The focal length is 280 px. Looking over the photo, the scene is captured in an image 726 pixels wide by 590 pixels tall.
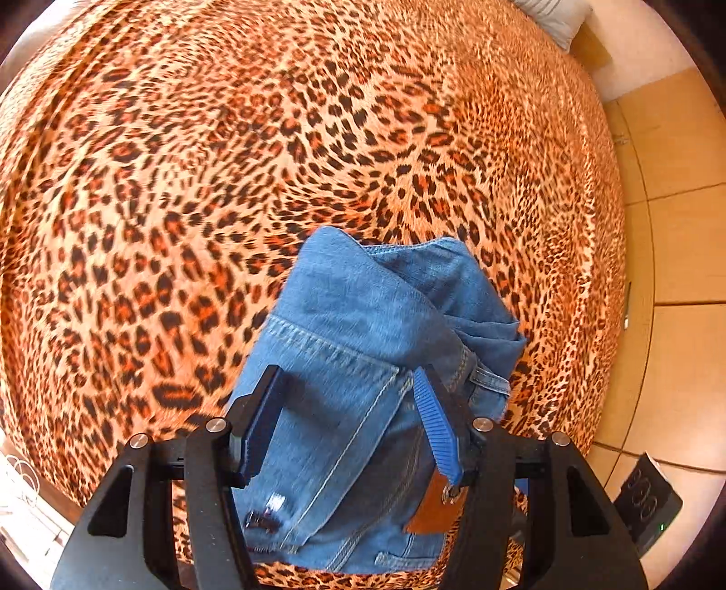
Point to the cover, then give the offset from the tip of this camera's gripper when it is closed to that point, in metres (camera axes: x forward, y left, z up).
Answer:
(182, 181), offset (0.017, 0.111, 0.111)

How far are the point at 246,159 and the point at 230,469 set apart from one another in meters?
0.18

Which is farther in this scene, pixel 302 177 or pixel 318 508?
pixel 302 177

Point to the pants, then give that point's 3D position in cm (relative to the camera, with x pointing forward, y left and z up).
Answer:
(354, 318), at (13.3, -0.1, -0.9)

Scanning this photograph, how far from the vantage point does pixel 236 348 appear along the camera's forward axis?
0.15 m

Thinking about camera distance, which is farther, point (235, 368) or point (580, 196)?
point (580, 196)

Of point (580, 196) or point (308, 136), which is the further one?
point (580, 196)

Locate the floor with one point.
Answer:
(680, 227)

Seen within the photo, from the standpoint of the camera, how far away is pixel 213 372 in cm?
14.8

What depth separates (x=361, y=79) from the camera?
19.7 centimetres

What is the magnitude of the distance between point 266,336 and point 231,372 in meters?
0.04

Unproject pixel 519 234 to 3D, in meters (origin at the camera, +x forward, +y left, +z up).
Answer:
(0.245, -0.171, 0.066)

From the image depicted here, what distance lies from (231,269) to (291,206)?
5.6 cm

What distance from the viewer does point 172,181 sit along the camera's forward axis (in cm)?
14.5

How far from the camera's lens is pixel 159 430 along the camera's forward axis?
132 millimetres

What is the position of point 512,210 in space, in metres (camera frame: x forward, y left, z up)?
(0.244, -0.165, 0.091)

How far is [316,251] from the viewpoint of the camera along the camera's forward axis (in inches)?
5.51

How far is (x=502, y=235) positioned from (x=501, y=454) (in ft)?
0.74

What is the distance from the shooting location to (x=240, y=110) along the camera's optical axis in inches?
6.40

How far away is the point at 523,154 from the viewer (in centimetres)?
26.3
